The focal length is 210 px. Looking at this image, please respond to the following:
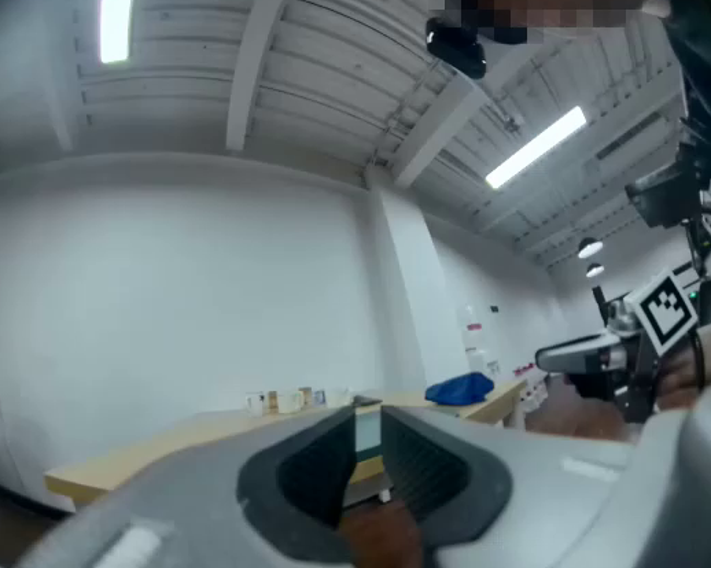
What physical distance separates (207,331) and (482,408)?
1.256 meters

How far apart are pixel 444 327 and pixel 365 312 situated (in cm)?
58.4

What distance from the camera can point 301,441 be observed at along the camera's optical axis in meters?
0.065

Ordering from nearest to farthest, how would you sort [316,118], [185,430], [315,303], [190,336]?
[185,430] → [190,336] → [315,303] → [316,118]

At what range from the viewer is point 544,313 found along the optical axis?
3261mm

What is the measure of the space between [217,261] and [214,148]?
3.574ft

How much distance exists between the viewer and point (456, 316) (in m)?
1.667

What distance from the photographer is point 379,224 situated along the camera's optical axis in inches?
72.18

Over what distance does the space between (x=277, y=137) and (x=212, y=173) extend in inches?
27.99

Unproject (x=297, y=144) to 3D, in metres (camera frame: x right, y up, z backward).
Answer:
(-0.567, 1.382, -1.818)

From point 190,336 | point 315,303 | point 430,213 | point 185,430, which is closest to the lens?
point 185,430

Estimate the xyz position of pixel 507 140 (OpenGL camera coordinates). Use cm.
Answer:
(171.7, 169.6, -182.3)

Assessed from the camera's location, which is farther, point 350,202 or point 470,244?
point 470,244

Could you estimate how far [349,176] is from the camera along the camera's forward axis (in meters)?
2.022

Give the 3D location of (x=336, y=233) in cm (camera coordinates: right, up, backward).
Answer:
(-15.4, 42.0, -170.4)

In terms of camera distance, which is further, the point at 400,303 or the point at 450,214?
the point at 450,214

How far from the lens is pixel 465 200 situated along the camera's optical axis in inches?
111.73

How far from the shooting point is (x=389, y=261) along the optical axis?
1647 mm

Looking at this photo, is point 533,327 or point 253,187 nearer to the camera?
point 253,187

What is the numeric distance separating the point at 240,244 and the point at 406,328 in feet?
4.145

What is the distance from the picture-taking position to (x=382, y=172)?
2.138 m

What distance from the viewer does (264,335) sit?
3.630ft

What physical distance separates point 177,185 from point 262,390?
1610mm
